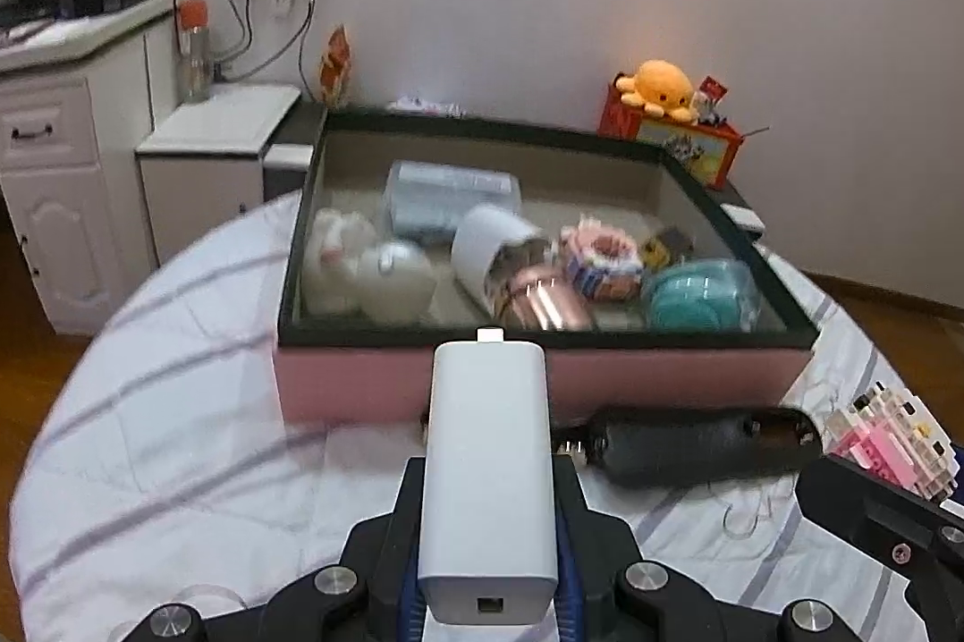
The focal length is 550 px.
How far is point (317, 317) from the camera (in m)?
0.272
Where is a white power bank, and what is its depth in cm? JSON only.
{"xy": [488, 503], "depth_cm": 8.7}
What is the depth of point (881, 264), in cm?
180.5
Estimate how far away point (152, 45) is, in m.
0.924
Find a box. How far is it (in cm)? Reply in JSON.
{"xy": [340, 367], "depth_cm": 22.0}
